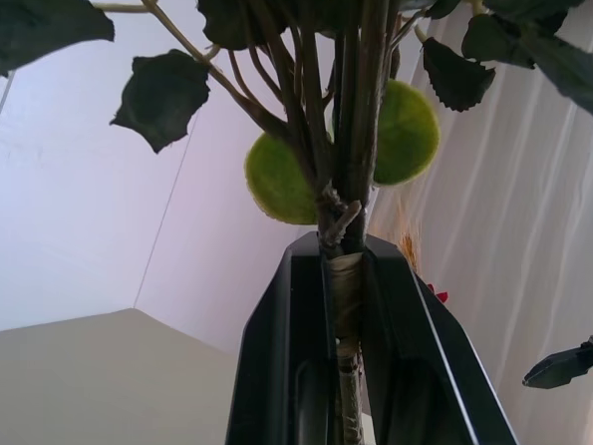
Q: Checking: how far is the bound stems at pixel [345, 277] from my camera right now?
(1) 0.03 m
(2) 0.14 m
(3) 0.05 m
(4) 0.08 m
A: 4
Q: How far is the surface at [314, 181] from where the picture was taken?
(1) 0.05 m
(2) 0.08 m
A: 2
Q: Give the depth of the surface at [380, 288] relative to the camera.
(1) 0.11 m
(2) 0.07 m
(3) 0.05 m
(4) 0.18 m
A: 2
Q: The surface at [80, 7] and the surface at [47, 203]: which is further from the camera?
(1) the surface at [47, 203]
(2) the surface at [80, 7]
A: 1
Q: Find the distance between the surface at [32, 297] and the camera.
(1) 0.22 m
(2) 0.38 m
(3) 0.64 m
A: 3
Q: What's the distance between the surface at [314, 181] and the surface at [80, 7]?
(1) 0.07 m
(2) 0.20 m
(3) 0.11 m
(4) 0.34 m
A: 1
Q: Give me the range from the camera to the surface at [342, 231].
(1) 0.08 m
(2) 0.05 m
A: 1
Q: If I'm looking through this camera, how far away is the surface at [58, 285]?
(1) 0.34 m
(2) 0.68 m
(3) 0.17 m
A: 2
